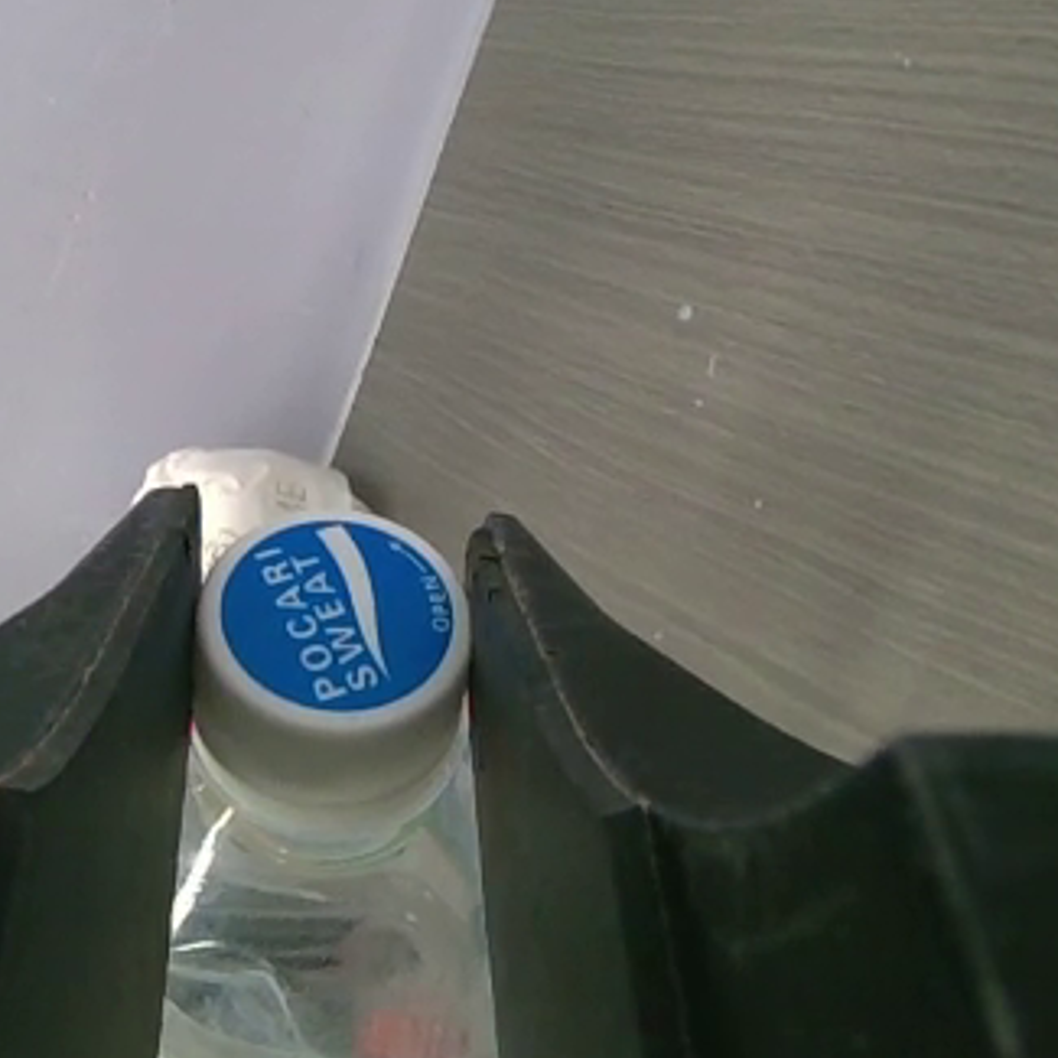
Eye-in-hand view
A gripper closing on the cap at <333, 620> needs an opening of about 2.6 cm.
